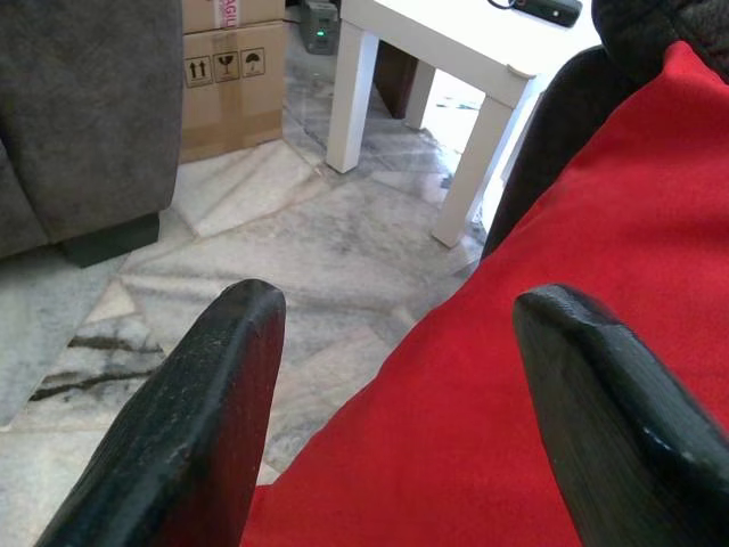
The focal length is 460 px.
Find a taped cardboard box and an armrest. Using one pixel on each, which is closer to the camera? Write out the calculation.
Taped cardboard box: at (234, 67), depth ≈ 83.2 cm
Armrest: at (639, 456), depth ≈ 5.9 cm
Depths: 5.9 < 83.2
Answer: armrest
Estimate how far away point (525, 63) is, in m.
0.635
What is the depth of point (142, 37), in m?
0.512
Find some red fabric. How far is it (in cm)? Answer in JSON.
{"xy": [621, 250], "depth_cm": 26.0}
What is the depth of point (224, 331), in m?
0.075
